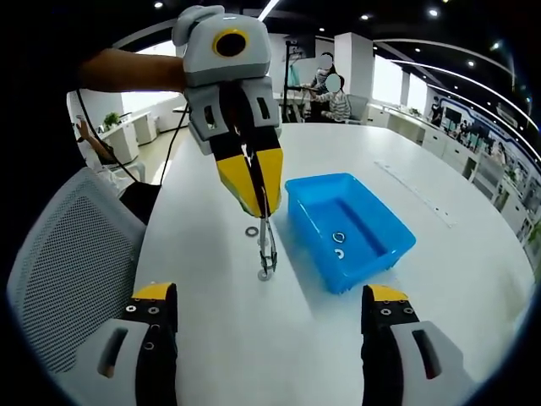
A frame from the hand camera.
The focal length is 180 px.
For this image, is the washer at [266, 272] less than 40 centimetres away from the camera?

yes

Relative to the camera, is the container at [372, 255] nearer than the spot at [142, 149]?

yes

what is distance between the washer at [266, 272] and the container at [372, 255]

146 millimetres

